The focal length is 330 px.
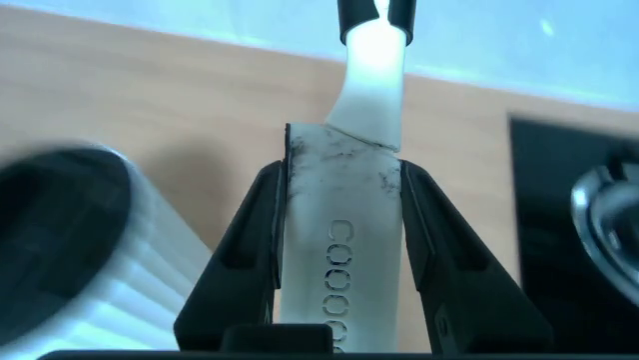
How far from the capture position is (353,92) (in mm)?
147

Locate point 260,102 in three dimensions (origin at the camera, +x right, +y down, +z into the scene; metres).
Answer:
(-0.110, -0.144, 0.613)

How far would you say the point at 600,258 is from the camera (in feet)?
1.42

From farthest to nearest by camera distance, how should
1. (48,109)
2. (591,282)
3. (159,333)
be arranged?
(48,109), (591,282), (159,333)

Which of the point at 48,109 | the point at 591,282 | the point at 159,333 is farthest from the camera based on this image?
the point at 48,109

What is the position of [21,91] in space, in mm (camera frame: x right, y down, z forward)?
(-589, -174, 640)

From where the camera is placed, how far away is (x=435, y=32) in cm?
55.9

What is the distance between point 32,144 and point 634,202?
94.7 centimetres

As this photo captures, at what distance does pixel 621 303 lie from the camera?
15.94 inches

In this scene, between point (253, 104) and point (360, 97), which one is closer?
point (360, 97)

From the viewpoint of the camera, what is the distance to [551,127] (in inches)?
21.97

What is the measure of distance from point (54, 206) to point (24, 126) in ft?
1.61

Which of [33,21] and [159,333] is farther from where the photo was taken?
[33,21]

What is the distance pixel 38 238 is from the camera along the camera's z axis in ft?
0.75

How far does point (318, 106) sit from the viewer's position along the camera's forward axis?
23.67 inches

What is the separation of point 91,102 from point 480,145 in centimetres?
72.3

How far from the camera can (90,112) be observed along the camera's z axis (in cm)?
60.3

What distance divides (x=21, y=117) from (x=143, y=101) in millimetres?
218

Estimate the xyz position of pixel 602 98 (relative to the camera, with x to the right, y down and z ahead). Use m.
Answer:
(0.508, -0.144, 0.578)

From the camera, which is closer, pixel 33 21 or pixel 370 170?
pixel 370 170

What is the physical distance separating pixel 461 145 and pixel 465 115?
7.4cm

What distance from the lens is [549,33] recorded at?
0.51m

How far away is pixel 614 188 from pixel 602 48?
0.735ft
